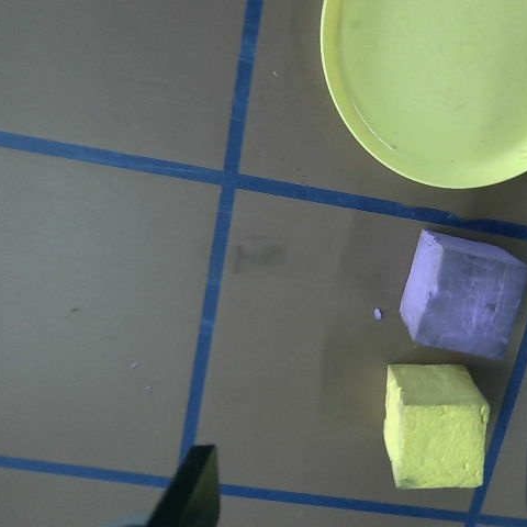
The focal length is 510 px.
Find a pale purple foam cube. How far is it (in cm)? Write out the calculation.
Pixel: (461, 301)
Edge pixels: (408, 281), (518, 312)
Apparent size = √((518 - 408)² + (312 - 281)²) = 114 px
Real size ≈ 7.6 cm
Depth = focal length · real size / apparent size = 510 · 7.6 / 114 = 34.0 cm
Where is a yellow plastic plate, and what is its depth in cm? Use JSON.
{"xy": [461, 92], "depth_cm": 33.4}
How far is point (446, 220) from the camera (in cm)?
35.8
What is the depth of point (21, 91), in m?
0.32
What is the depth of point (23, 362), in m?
0.36
